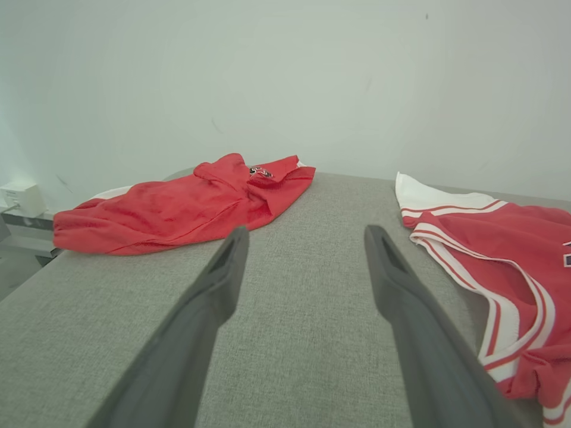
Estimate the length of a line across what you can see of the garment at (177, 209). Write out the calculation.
True span ≈ 31.4 cm
Opposite edges: (57, 245), (314, 170)
Apparent span = √((314 − 57)² + (245 − 170)²) = 268 px
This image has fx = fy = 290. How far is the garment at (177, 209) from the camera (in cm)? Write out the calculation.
Distance from the camera = focal length × true span ÷ apparent span = 290 × 31.4 ÷ 268 = 34.0 cm
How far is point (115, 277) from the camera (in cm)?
26.8
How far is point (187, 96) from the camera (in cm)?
62.3
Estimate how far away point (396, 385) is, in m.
0.19
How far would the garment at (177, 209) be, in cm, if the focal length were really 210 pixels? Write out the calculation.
Distance from the camera = focal length × true span ÷ apparent span = 210 × 31.4 ÷ 268 = 24.6 cm
